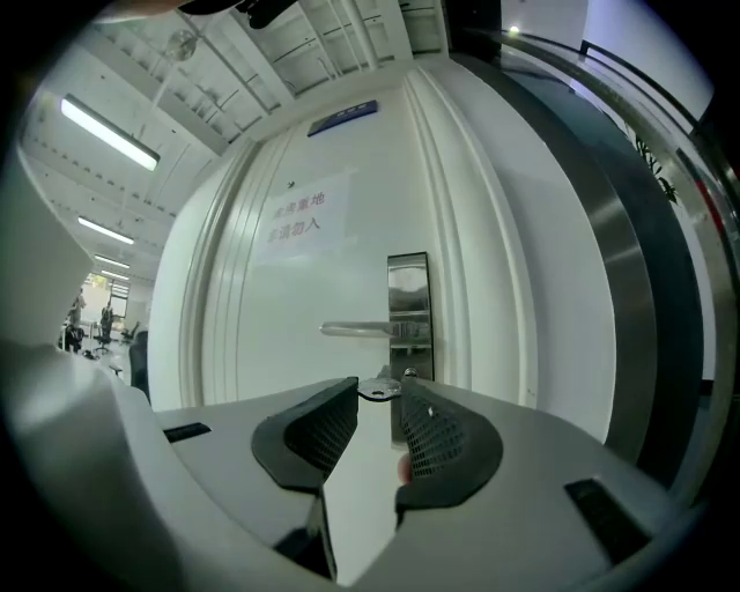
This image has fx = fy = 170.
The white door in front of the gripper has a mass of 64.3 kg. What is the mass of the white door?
The white door has a mass of 64.3 kg.
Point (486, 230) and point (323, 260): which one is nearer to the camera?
point (486, 230)
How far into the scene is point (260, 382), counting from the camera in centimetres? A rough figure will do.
35 centimeters
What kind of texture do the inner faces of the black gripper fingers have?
They have a mesh-like, grid-patterned texture.
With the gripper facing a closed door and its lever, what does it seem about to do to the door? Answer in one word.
Open
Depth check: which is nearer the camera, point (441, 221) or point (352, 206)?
point (441, 221)
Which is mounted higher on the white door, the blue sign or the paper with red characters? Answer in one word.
Sign
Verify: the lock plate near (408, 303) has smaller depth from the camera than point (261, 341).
yes
